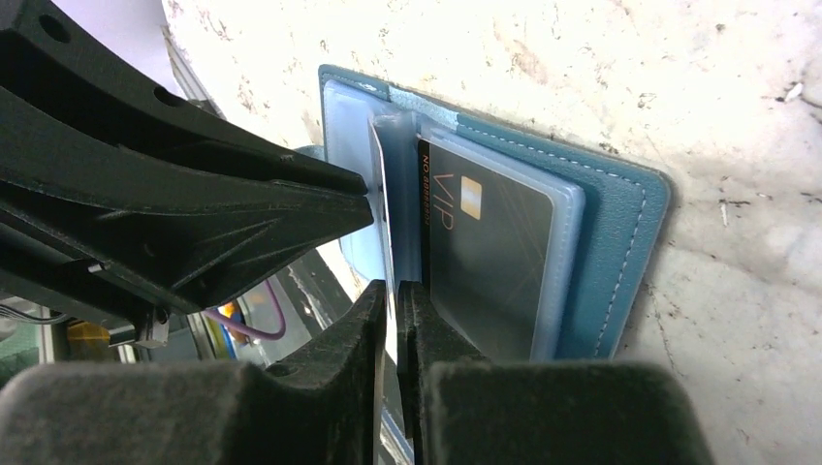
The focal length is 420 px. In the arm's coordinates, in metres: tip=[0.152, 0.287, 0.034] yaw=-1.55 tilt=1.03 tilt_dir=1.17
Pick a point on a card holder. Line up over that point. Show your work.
Card holder: at (626, 189)
Where the gripper would land: (424, 275)
Gap right in the image ≈ 0.062 m
Gap up in the image ≈ 0.056 m
Image right, in the arm's axes = (cos(yaw), sin(yaw)) = (cos(-1.55), sin(-1.55)) = (0.021, -1.000)
Image up, in the arm's axes = (-sin(yaw), cos(yaw)) = (1.000, 0.021)
Move = gap right × image right + gap up × image up = 0.062 × (0.021, -1.000) + 0.056 × (1.000, 0.021) = (0.057, -0.061) m
Goal = tip + move = (0.152, 0.287) + (0.057, -0.061) = (0.209, 0.226) m
Distance to move = √(0.057² + (-0.061)²) = 0.083 m
Lined up before the move (within 0.02 m)? 0.083 ≥ 0.02, so no
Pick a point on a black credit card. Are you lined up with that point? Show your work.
Black credit card: at (487, 215)
Where the gripper would land: (424, 275)
Gap right in the image ≈ 0.029 m
Gap up in the image ≈ 0.037 m
Image right, in the arm's axes = (cos(yaw), sin(yaw)) = (cos(-1.55), sin(-1.55)) = (0.021, -1.000)
Image up, in the arm's axes = (-sin(yaw), cos(yaw)) = (1.000, 0.021)
Move = gap right × image right + gap up × image up = 0.029 × (0.021, -1.000) + 0.037 × (1.000, 0.021) = (0.038, -0.028) m
Goal = tip + move = (0.152, 0.287) + (0.038, -0.028) = (0.190, 0.259) m
Distance to move = √(0.038² + (-0.028)²) = 0.047 m
Lined up (within 0.02 m)? 0.047 ≥ 0.02, so no
